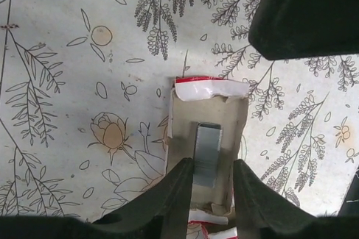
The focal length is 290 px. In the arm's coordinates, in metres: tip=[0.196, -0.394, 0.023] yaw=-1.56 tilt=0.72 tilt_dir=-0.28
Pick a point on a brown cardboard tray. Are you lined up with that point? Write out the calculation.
Brown cardboard tray: at (231, 113)
Going straight down, the gripper lands at: (207, 159)
Gap right in the picture ≈ 0.014 m
Gap up in the picture ≈ 0.025 m
Picture right, in the arm's axes = (cos(yaw), sin(yaw)) = (cos(-1.56), sin(-1.56)) = (0.011, -1.000)
Picture up, in the arm's axes = (-sin(yaw), cos(yaw)) = (1.000, 0.011)
Move = gap right · picture right + gap up · picture up = 0.014 · (0.011, -1.000) + 0.025 · (1.000, 0.011) = (0.025, -0.014) m
Goal = tip + move = (0.196, -0.394) + (0.025, -0.014) = (0.221, -0.408) m
Distance to move = √(0.025² + (-0.014)²) = 0.029 m
Lined up (within 0.02 m)? 0.029 ≥ 0.02, so no
